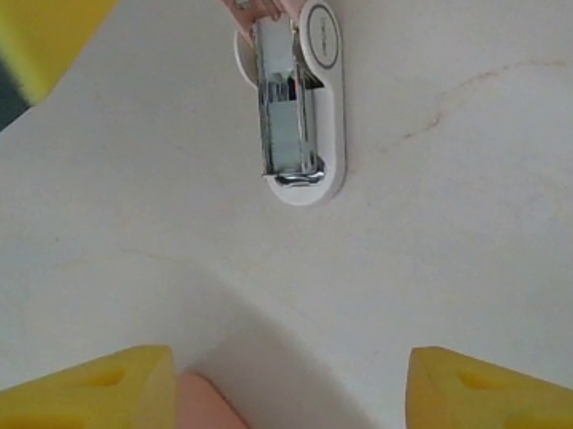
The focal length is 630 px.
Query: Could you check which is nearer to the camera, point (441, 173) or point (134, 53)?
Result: point (441, 173)
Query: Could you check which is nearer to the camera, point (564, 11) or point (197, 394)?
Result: point (564, 11)
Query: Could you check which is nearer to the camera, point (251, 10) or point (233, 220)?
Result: point (251, 10)
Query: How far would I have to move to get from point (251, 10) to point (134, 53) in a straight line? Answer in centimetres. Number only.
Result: 8.2
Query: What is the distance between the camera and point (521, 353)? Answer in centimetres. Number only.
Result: 18.2
